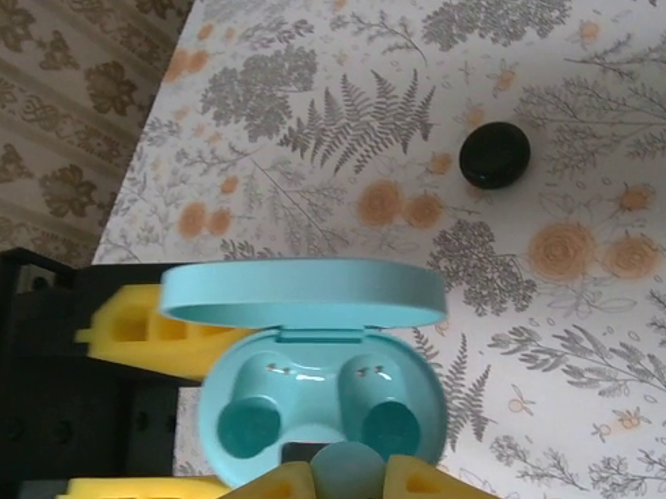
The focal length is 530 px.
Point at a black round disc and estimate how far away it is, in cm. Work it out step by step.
Location: (496, 155)
Opposite edges: (468, 182), (521, 129)
Span in the image = √((521 - 468)² + (182 - 129)²) = 75 px
Real span ≈ 5.0 cm
Depth = focal length × real span / span in the image = 530 × 5.0 / 75 = 35.3 cm
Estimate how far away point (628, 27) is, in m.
0.360
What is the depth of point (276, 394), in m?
0.127
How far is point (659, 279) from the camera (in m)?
0.313
